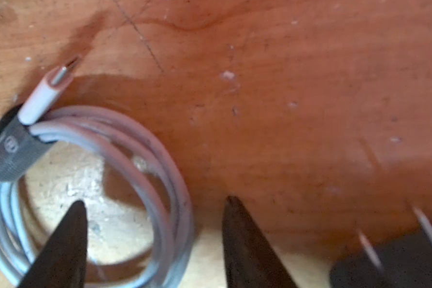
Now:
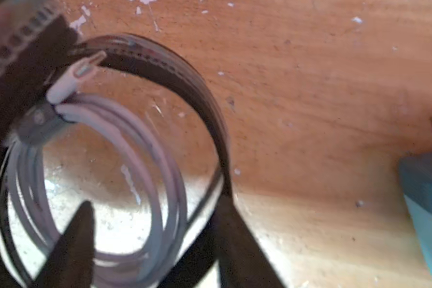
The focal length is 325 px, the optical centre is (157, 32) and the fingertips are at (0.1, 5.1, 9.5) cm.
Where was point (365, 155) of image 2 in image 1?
[288, 261]
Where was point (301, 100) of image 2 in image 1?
[181, 205]
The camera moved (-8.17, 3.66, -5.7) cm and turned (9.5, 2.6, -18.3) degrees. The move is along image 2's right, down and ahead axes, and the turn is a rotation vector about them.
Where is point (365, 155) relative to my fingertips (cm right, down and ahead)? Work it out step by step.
In image 1: (288, 261)
Lens distortion: small
Without the rotation = (288, 261) rotated by (-9.5, -2.6, 18.3) degrees = (192, 383)
Shift in y = 383 - 155 = 228 px
Pixels from centre = 383 - 32 = 351 px
Depth = (focal length * move down - pixels from centre * move ahead) / shift = (325 * 3.66 - 351 * (-5.7)) / 228 = (1189.5 - (-2000.7)) / 228 = 3190.2 / 228 = 14.0 cm
Right of the camera ~ 9.0 cm
Down from the camera ~ 5.0 cm
From the fingertips = (right, down, depth) - fingertips = (9.0, 5.0, 14.0) - (0.1, 5.1, 9.5) = (8.9, -0.1, 4.5) cm
Is that point where the fingertips would close? no
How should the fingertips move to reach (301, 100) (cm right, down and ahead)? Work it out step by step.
In image 1: (181, 205)
Lens distortion: small
Without the rotation = (181, 205) rotated by (-9.5, -2.6, 18.3) degrees = (97, 277)
Shift in x = 97 - 301 = -204 px
Pixels from centre = 97 - 157 = -60 px
Depth = (focal length * move right - pixels from centre * move ahead) / shift = (325 * (-8.17) - (-60) * (-5.7)) / (-204) = (-2655.25 - 342) / (-204) = -2997.25 / (-204) = 14.7 cm
Right of the camera ~ 6.6 cm
Down from the camera ~ 2.9 cm
From the fingertips = (right, down, depth) - fingertips = (6.6, 2.9, 14.7) - (0.1, 5.1, 9.5) = (6.5, -2.2, 5.2) cm
Is that point where the fingertips would close? no
